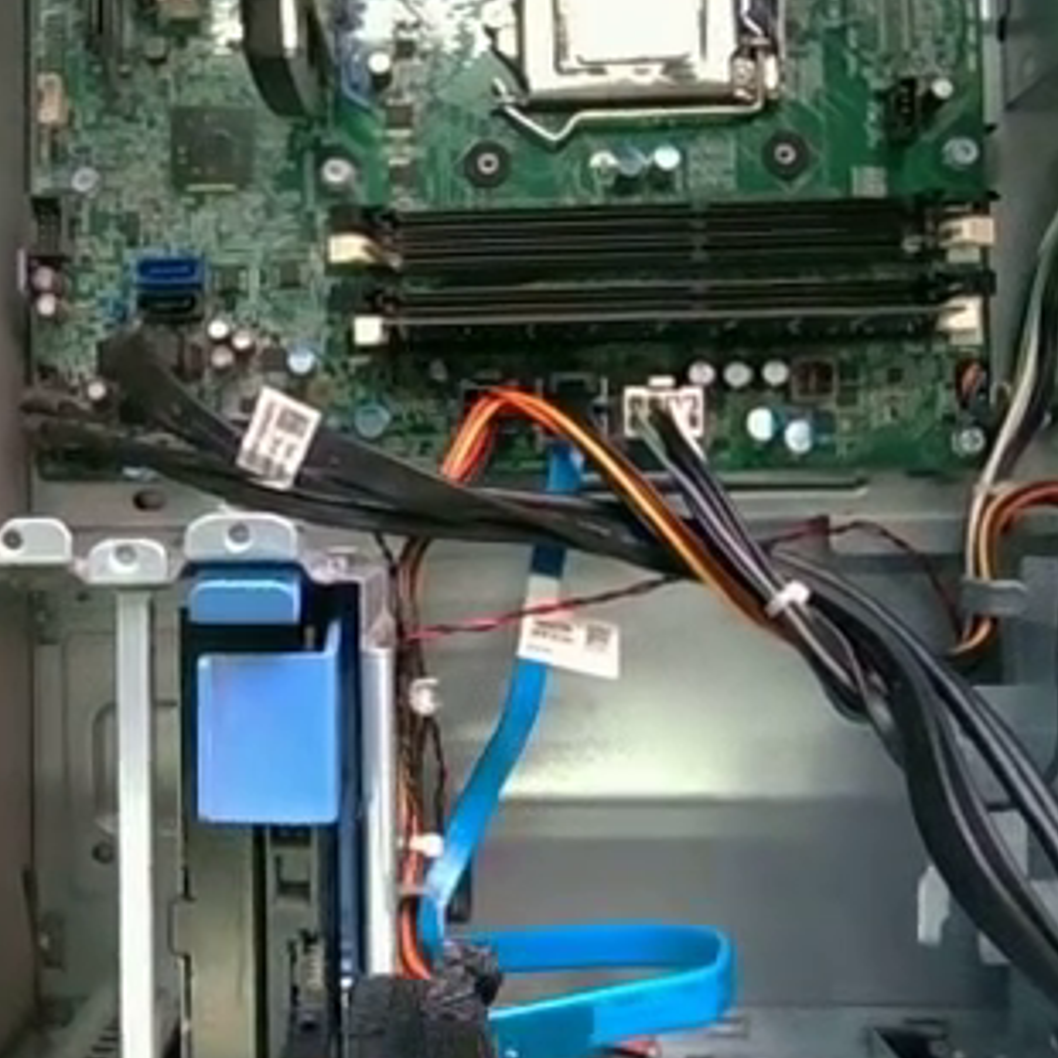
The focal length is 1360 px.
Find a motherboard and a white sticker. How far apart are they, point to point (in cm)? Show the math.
Motherboard: pixel (506, 25), depth ≈ 34.5 cm
White sticker: pixel (564, 643), depth ≈ 30.4 cm
Difference in the image plane ≈ 15.4 cm
Depth difference = 34.5 - 30.4 = 4.1 cm
Total distance = √(difference in the image plane² + depth difference²) = √(15.4² + 4.1²) = 15.9 cm
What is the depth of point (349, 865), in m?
0.218
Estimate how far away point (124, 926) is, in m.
0.211
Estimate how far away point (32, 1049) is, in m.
0.328
